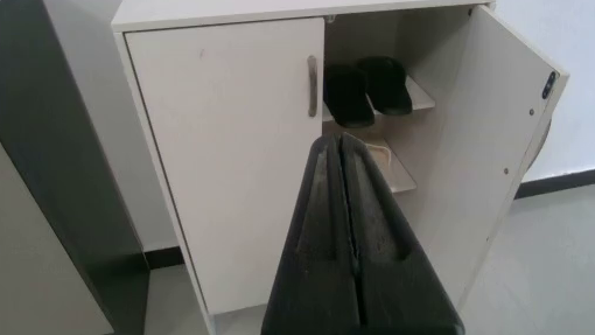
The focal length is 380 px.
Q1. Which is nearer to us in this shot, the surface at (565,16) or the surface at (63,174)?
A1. the surface at (63,174)

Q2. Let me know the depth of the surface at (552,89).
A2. 447 millimetres

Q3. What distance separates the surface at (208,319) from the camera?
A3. 787 millimetres

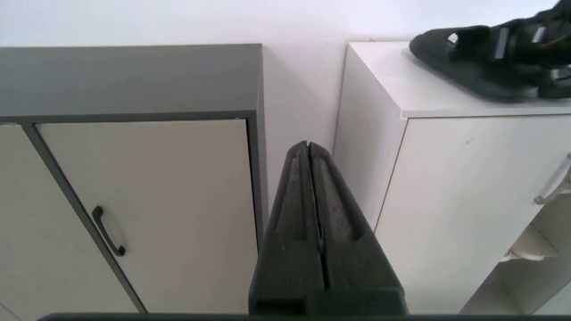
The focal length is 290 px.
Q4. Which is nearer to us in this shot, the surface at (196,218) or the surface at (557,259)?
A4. the surface at (196,218)

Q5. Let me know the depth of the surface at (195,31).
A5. 539 millimetres

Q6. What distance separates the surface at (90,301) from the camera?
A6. 570 millimetres

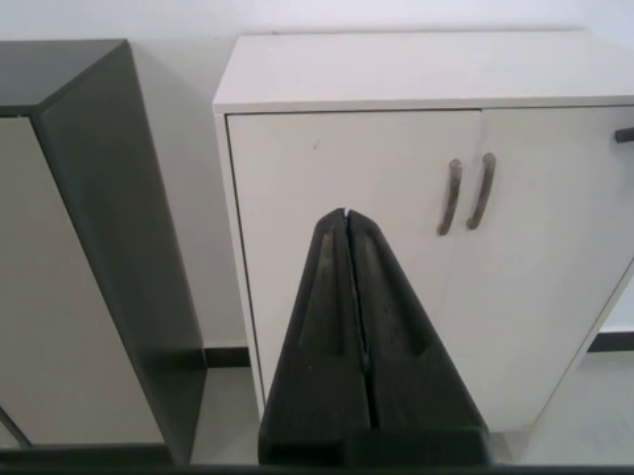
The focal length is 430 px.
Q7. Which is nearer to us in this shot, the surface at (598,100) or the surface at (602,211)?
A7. the surface at (598,100)

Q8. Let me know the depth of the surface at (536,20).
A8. 601 millimetres

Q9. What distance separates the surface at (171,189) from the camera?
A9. 738 millimetres

